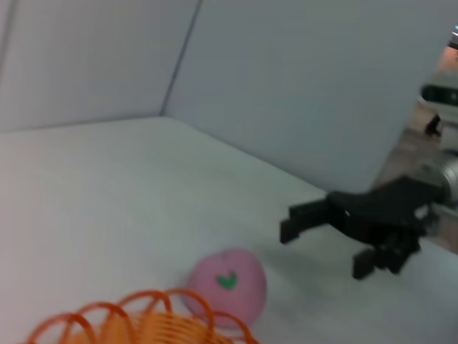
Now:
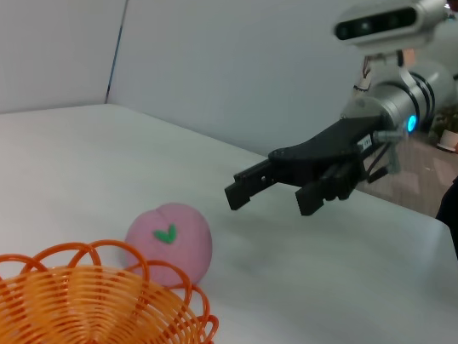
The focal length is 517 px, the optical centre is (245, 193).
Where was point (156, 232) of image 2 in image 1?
[218, 276]
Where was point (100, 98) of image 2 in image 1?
[157, 109]
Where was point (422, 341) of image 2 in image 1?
out of view
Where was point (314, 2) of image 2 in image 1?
[377, 39]
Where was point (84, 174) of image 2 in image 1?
[146, 197]
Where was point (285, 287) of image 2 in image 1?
[329, 334]
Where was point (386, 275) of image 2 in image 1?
[425, 326]
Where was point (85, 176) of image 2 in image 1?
[147, 199]
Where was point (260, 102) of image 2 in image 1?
[311, 129]
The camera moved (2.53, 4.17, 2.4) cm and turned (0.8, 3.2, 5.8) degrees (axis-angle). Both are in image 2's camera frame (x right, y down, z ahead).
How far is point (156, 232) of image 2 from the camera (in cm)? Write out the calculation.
In image 1: (218, 276)
Lens distortion: small
Without the rotation = (218, 276) rotated by (-0.8, -3.2, -5.8) degrees = (198, 288)
Disparity in y = 288 − 232 = 56 px
Pixels from centre = 288 − 193 = 95 px
Depth = (focal length × move down − pixels from centre × move ahead) / disparity = (517 × 4.17 − 95 × 2.4) / 56 = (2155.89 − 228) / 56 = 1927.89 / 56 = 34.4 cm
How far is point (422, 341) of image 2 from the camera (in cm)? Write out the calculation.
In image 1: out of view, so can't triangulate
Estimated depth ≈ 38.1 cm
